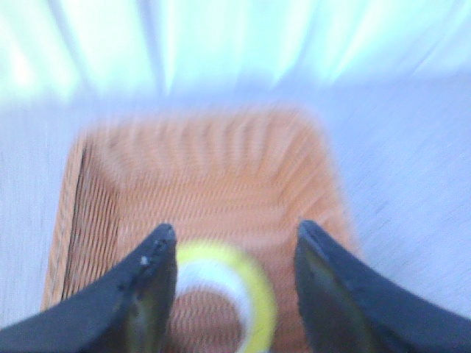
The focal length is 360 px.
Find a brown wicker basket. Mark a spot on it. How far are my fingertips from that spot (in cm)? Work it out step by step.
Where the fingertips would meet: at (234, 264), depth ≈ 11.6 cm
Brown wicker basket: at (232, 178), depth ≈ 39.5 cm
Forward = object depth - fingertip depth = 39.5 - 11.6 = 27.9 cm
Right of the fingertips ≈ -0.3 cm
Down from the fingertips ≈ -1.5 cm
Straight-line distance = √(forward² + right² + down²) = √(27.9² + (-0.3)² + (-1.5)²) = 27.9 cm
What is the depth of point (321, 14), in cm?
42.4
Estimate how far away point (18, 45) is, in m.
0.38
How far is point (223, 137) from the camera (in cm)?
37.3
